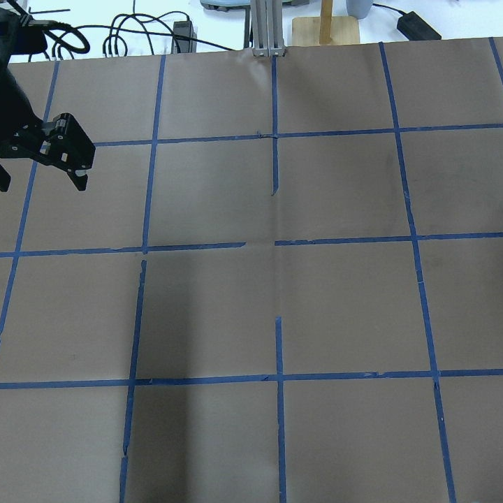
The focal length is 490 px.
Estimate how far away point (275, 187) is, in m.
0.933
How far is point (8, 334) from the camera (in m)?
0.839
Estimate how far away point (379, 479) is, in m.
0.716
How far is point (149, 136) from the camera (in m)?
0.997
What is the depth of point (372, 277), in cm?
84.8
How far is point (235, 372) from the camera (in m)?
0.793
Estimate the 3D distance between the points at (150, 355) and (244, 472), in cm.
24.0
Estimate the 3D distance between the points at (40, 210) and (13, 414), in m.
0.377
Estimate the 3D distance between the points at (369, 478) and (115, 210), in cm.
64.0
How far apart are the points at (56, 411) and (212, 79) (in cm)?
71.4
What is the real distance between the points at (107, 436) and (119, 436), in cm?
2.0
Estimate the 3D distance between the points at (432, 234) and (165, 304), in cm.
48.8
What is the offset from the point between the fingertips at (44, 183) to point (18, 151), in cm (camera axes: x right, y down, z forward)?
1.2, -2.1, -8.3
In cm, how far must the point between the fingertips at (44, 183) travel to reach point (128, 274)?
32.6
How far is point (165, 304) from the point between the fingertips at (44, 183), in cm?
33.7
